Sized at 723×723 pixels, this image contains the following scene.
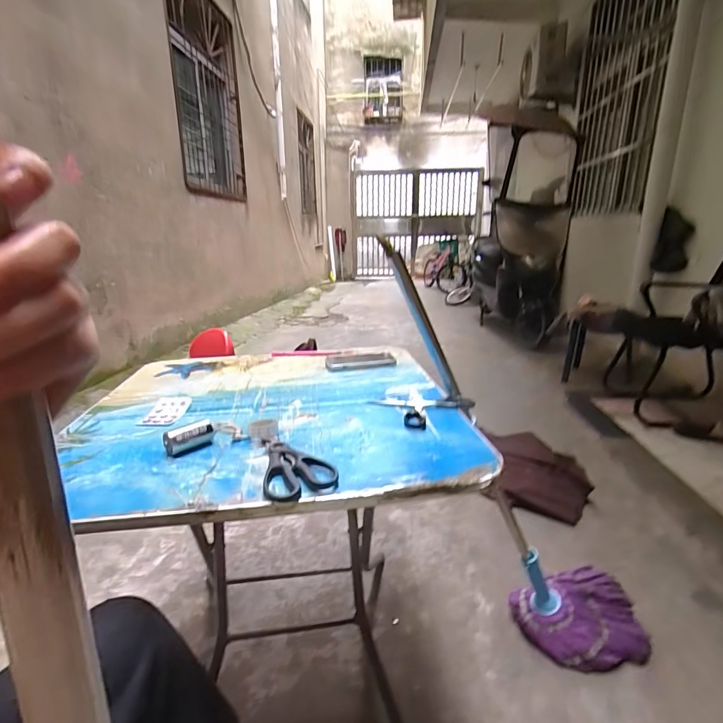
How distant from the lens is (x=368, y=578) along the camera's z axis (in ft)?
3.432

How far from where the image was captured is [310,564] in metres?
1.112

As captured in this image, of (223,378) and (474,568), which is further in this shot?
(474,568)

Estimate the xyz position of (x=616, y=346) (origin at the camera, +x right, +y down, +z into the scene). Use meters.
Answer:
(1.275, -0.076, 2.080)

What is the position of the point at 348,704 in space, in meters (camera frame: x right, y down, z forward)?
(-0.024, 0.635, 0.769)

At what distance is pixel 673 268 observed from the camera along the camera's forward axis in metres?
2.214

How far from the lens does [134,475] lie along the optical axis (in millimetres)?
499

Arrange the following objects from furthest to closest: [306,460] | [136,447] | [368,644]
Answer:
[368,644] > [136,447] > [306,460]

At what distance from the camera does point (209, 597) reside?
99.8 centimetres

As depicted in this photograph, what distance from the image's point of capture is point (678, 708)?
74.3 cm

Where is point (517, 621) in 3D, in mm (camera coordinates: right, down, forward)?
(337, 561, 896)

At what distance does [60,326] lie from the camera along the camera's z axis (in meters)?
0.145

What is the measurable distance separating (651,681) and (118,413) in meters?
1.083

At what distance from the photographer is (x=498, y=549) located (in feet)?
3.728

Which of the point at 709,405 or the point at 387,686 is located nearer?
the point at 387,686

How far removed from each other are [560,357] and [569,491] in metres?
1.592

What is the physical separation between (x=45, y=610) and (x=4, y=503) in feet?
0.150

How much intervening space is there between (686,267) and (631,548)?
169.4 cm

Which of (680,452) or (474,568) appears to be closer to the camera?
(474,568)

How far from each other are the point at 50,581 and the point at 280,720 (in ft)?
2.697

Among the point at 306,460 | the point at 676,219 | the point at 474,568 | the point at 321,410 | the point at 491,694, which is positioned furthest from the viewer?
the point at 676,219

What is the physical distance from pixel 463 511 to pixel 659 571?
49.9 cm

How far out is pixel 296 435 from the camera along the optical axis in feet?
1.960
